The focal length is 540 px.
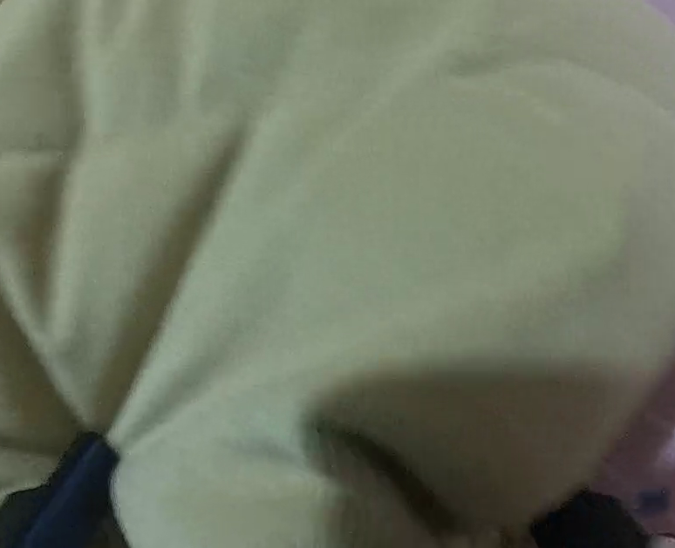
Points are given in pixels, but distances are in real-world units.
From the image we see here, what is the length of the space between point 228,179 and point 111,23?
4.9 cm

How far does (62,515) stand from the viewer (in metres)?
0.077

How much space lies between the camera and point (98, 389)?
0.303ft

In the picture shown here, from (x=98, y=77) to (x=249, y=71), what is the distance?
34 mm

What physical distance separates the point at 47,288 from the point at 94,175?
24 millimetres

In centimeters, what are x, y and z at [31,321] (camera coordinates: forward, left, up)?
(9.2, 5.9, -0.9)

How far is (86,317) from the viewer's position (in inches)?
3.61

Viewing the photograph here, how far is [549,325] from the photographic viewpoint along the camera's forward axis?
77 millimetres

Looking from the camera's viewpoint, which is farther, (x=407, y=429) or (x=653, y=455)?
(x=653, y=455)

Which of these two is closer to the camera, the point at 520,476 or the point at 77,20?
the point at 520,476

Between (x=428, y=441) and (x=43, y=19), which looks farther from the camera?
(x=43, y=19)

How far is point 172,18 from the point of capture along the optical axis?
0.100 m

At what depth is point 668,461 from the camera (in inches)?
4.26

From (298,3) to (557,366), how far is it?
8.0cm

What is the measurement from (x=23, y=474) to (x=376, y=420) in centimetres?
7.3

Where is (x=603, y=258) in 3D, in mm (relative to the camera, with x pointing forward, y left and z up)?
(77, -42, 3)

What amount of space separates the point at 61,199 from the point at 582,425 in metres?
0.102

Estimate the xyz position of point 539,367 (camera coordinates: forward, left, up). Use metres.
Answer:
(0.077, -0.031, -0.014)

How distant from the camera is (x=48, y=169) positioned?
0.096 metres

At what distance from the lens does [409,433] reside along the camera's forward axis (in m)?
0.077

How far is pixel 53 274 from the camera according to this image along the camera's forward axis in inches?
3.68
